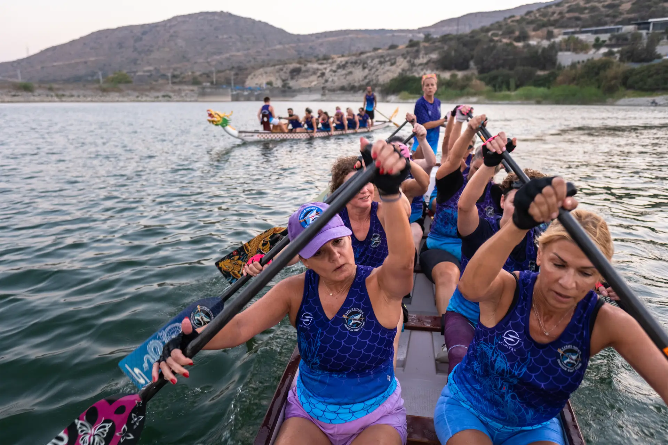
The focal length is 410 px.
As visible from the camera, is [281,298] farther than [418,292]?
No

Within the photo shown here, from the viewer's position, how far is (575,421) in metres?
2.33

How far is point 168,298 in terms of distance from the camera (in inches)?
205

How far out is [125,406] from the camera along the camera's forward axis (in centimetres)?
249

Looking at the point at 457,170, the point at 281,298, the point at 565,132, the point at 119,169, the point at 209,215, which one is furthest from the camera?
the point at 565,132

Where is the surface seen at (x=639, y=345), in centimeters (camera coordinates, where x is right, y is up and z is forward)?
(130, -53, 175)

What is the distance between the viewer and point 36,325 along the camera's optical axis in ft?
14.9

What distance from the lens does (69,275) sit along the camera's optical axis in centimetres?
569

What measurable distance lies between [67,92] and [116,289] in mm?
85030

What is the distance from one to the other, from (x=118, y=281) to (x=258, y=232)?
2.56m

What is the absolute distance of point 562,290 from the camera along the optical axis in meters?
1.77

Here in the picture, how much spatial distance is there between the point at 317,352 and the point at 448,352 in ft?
4.04

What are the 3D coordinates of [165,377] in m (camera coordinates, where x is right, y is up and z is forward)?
(-0.87, -0.80, 2.12)

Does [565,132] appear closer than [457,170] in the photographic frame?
No

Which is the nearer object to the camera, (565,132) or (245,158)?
(245,158)

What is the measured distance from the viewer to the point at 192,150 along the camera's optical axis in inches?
646

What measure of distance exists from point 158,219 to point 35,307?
3.37 m

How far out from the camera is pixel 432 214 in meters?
6.45

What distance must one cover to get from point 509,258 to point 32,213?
882cm

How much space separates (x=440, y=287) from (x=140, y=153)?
558 inches

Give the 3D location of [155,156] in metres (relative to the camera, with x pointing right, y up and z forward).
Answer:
(-6.38, 2.37, 14.60)

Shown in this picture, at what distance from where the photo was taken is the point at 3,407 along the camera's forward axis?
11.1ft

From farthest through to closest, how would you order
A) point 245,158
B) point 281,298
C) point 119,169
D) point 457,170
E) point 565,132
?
1. point 565,132
2. point 245,158
3. point 119,169
4. point 457,170
5. point 281,298
